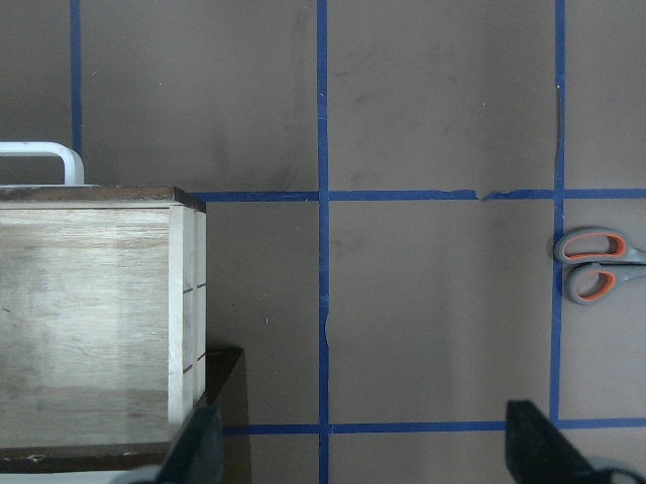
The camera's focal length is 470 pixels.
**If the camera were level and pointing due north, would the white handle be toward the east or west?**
west

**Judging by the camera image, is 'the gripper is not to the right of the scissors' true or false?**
true

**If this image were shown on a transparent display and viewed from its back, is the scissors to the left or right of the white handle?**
left

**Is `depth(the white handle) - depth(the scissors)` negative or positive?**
negative

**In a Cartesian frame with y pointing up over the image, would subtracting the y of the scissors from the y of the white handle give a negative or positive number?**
positive

